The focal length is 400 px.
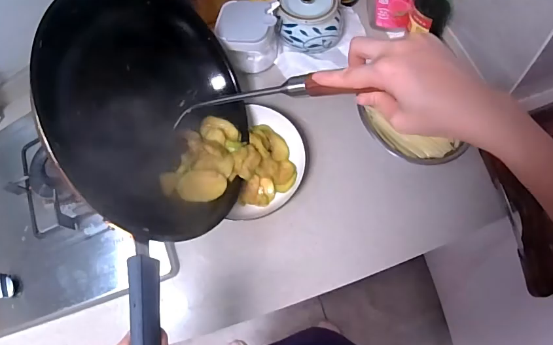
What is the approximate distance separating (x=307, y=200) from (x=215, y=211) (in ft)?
0.53

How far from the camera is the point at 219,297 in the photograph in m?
0.56

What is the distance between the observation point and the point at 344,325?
1344 millimetres

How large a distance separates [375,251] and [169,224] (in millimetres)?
307

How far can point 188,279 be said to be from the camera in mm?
568

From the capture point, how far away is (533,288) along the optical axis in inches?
20.25

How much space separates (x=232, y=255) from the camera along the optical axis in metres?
0.58

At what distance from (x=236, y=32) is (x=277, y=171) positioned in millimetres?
221

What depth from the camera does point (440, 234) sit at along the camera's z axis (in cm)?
59.0

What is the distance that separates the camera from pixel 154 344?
1.071ft

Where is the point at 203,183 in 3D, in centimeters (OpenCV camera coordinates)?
(-9.5, 1.4, 52.3)

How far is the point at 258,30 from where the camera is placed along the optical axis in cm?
58.4

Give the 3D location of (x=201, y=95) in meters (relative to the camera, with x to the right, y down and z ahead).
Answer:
(-0.095, -0.103, 0.518)

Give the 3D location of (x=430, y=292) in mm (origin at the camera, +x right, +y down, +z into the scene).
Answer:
(601, 425, 1402)

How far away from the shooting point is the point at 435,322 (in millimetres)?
1377
